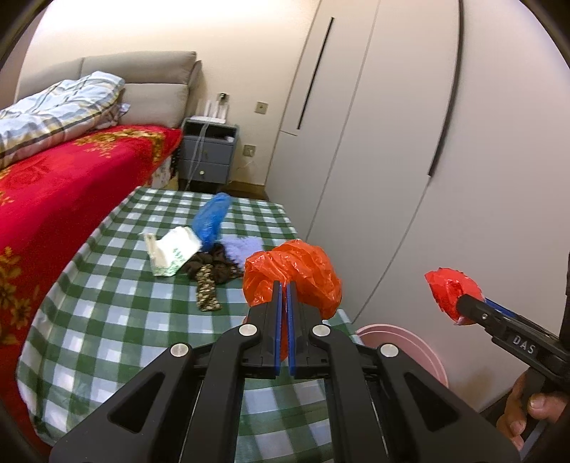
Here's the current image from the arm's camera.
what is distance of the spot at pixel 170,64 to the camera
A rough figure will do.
The camera is 0.88 meters from the spot at pixel 170,64.
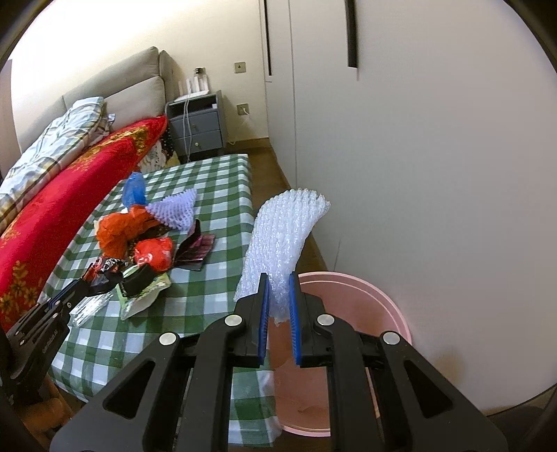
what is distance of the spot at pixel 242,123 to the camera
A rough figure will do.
The camera is 1.49 meters from the spot at pixel 242,123.
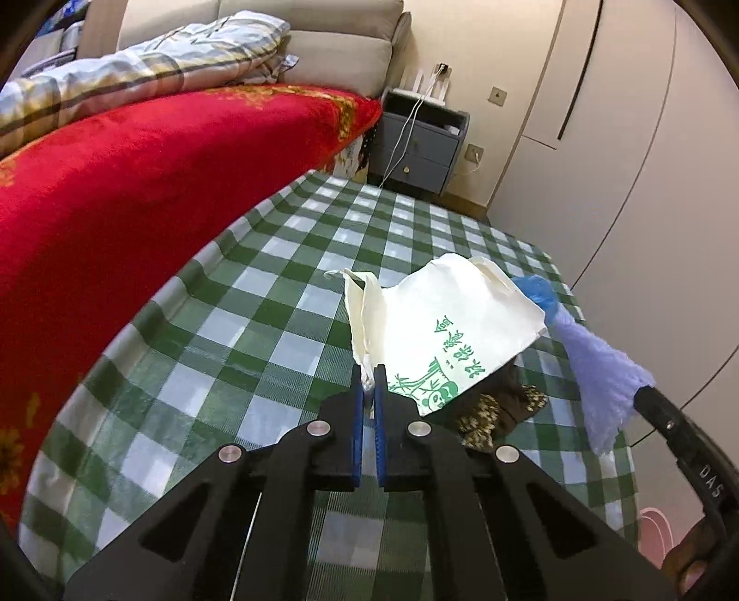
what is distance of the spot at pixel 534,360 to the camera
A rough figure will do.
The camera is 0.25 meters from the spot at pixel 534,360.
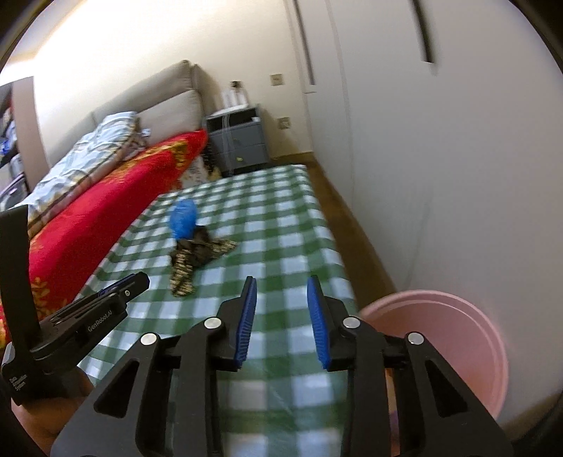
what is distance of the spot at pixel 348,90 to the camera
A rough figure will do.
The camera is 0.55 meters from the spot at pixel 348,90.
